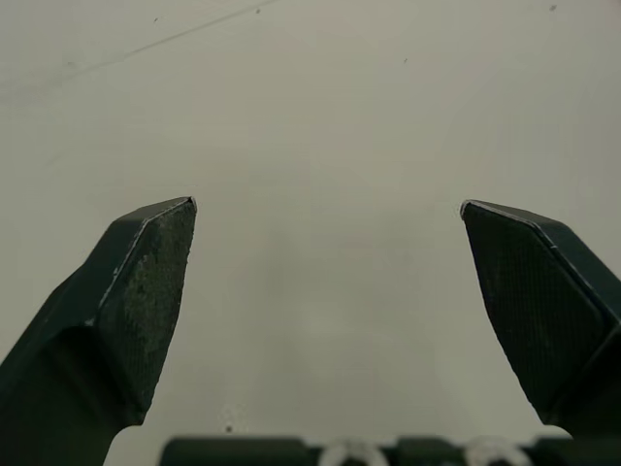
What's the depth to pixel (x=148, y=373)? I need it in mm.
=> 69 mm
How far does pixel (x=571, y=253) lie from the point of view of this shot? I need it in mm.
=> 65 mm
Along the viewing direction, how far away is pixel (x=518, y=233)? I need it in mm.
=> 75 mm
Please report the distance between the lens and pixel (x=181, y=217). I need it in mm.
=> 89 mm
